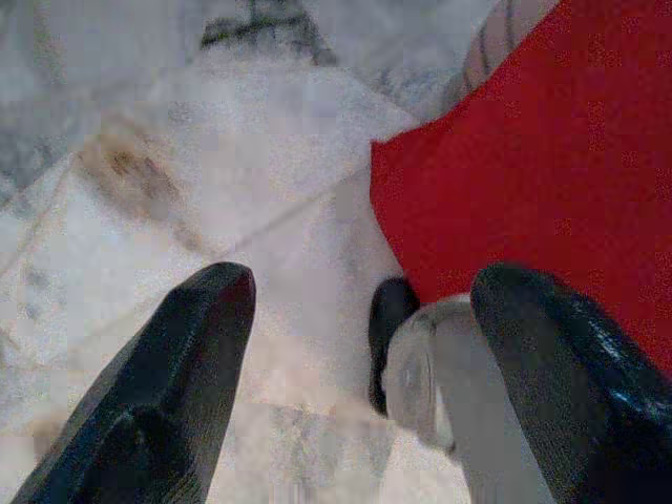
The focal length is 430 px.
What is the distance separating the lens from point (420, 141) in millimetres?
501

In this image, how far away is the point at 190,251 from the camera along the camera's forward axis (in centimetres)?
62.9

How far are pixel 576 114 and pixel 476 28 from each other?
38.1 cm

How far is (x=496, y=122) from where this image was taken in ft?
1.257

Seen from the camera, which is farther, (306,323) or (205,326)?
(306,323)

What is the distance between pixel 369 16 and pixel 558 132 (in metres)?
0.411

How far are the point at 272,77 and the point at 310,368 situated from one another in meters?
0.432

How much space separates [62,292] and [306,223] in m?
0.378

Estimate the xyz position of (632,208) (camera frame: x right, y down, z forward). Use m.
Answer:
(0.219, -0.031, 0.314)

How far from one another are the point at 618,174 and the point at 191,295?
13.25 inches

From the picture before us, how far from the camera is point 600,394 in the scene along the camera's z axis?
0.060 m

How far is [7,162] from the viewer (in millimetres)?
634

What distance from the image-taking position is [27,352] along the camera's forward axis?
630 mm

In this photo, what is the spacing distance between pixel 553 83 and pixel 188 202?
1.625 ft

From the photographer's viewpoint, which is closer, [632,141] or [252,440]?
[632,141]

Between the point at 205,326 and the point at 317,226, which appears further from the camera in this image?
the point at 317,226

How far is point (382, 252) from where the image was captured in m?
0.620

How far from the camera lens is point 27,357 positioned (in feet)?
2.066

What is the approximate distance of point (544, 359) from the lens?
74 mm

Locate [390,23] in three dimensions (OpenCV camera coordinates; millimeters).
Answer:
(77, -337, 632)

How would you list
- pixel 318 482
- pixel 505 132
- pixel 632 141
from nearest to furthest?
pixel 632 141, pixel 505 132, pixel 318 482

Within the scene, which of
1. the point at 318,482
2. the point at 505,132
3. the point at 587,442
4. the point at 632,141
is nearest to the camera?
the point at 587,442

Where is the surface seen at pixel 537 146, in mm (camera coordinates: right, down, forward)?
(166, -86, 355)
